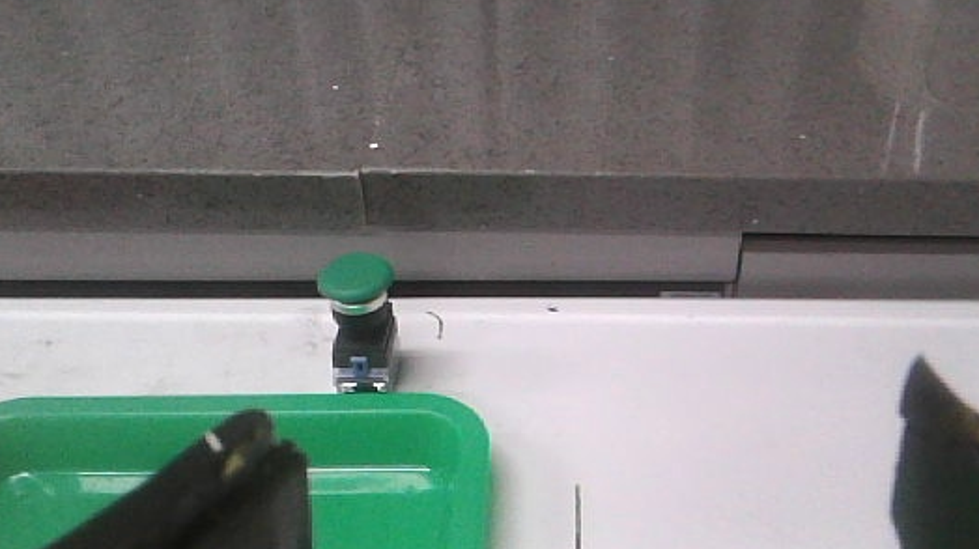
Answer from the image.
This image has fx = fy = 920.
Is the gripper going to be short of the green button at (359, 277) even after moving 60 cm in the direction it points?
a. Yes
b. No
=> b
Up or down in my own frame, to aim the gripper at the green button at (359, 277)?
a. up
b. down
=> b
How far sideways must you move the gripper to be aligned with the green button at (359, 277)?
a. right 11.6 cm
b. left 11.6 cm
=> b
